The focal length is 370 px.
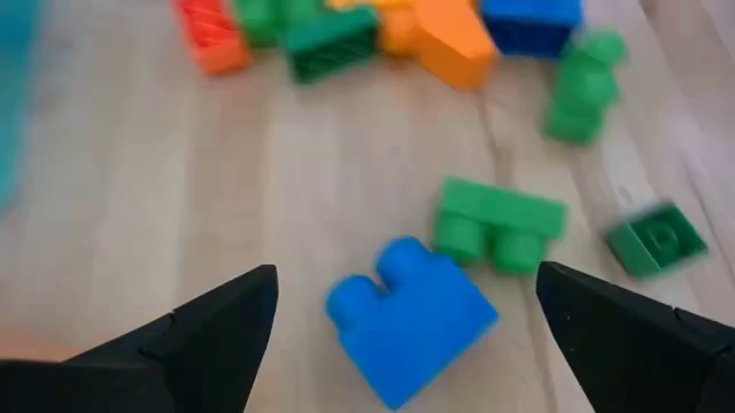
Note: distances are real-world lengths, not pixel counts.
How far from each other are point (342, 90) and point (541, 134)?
0.13m

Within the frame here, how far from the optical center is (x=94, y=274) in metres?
0.20

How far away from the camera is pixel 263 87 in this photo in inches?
9.86

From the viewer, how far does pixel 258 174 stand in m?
0.23

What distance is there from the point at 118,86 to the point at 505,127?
260 mm

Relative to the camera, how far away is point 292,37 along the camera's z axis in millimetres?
226

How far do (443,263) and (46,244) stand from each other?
0.730ft

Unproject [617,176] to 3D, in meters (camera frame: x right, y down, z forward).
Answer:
(0.153, -0.021, 0.229)

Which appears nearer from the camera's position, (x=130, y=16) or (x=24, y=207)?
(x=24, y=207)

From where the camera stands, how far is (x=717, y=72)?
0.26 m

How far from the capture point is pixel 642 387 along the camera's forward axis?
0.231 ft

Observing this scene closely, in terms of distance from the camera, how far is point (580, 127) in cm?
22.1

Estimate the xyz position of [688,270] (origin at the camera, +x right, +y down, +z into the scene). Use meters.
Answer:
(0.180, 0.034, 0.208)

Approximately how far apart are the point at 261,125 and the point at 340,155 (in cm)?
5.6

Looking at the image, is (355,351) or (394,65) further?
(394,65)

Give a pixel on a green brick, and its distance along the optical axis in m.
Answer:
(498,220), 0.182 m

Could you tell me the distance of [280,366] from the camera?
0.19 meters

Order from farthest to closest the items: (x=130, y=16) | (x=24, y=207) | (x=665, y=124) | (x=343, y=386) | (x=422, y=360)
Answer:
(x=130, y=16)
(x=665, y=124)
(x=24, y=207)
(x=343, y=386)
(x=422, y=360)

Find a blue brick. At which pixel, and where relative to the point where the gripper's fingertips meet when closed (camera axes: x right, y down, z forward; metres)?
(410, 317), offset (0.008, 0.028, 0.055)
